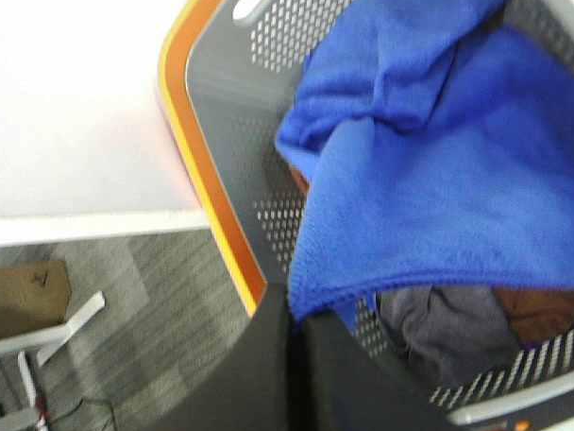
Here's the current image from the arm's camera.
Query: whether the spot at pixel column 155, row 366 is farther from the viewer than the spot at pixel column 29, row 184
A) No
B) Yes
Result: B) Yes
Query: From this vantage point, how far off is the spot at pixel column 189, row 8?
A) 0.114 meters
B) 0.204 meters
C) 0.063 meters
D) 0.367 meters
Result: D) 0.367 meters
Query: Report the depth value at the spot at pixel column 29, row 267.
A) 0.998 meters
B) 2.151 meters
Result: B) 2.151 meters
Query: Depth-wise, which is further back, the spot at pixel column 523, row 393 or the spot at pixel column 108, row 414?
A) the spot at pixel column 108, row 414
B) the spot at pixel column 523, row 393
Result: A) the spot at pixel column 108, row 414
